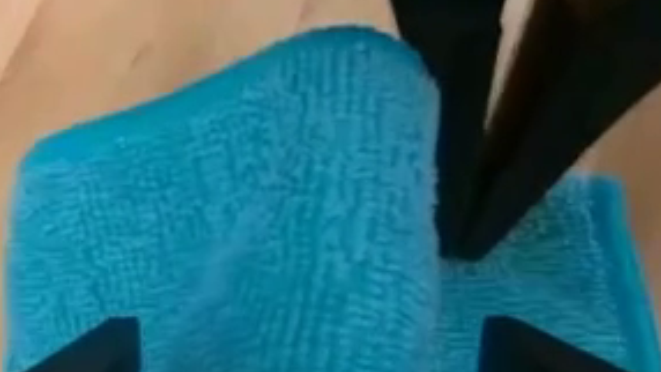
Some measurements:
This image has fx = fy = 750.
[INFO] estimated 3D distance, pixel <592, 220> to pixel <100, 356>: 10.1 centimeters.
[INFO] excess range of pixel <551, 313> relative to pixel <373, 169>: 4.3 centimeters.
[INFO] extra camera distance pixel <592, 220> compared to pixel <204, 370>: 4.6 centimeters.
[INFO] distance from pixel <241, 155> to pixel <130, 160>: 2.2 centimeters.
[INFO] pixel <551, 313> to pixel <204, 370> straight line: 7.2 centimeters.
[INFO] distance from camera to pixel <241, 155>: 11.0 centimeters.
